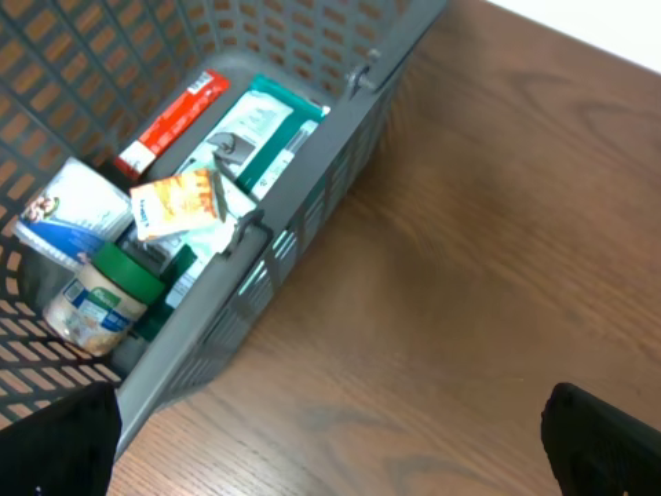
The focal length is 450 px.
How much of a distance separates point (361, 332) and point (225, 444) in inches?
6.71

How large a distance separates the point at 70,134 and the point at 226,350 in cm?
25.1

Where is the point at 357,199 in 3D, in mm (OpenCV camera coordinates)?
(30, -55, 509)

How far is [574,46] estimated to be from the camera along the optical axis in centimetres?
57.3

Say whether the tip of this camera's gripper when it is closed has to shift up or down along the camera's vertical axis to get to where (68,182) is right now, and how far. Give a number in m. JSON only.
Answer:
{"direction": "up", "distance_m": 0.092}

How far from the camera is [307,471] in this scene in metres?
0.419

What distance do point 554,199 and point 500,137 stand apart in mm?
96

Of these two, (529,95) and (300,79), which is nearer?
(300,79)

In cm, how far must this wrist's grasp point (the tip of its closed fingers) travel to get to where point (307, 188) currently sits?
13.2

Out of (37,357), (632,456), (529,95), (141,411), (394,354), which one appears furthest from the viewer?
(529,95)

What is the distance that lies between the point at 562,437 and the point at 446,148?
1.563 feet

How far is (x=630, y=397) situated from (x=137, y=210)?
50.6 cm

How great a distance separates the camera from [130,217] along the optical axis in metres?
0.427

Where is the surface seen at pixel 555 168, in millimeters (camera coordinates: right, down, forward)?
(262, -92, 519)

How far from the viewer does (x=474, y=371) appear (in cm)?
44.9

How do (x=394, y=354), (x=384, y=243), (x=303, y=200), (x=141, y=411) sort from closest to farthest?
(x=141, y=411) < (x=303, y=200) < (x=394, y=354) < (x=384, y=243)

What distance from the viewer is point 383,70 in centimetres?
22.2

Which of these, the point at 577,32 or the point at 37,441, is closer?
the point at 37,441

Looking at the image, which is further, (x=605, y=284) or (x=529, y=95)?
(x=529, y=95)

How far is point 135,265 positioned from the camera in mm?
383

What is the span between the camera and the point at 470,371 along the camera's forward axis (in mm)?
449

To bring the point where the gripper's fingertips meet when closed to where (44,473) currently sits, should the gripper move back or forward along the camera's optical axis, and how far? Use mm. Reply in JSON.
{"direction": "back", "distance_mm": 22}

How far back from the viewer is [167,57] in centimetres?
46.8

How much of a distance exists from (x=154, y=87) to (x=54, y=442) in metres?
0.473

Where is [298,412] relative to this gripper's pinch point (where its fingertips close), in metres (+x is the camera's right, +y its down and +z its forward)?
(-0.030, 0.127, 0.341)

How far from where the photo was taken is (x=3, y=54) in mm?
329

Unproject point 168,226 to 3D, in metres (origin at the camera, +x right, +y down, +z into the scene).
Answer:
(-0.144, -0.019, 0.398)
